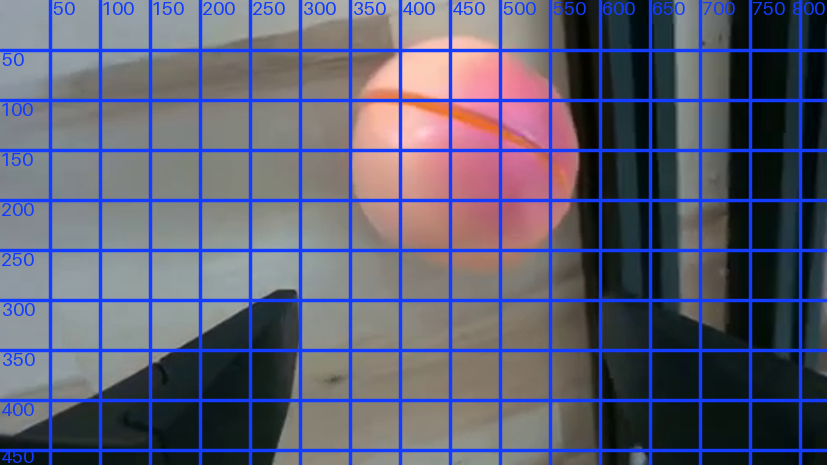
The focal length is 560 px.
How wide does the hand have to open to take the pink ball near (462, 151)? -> 0.051 metres
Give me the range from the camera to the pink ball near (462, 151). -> 0.111 metres
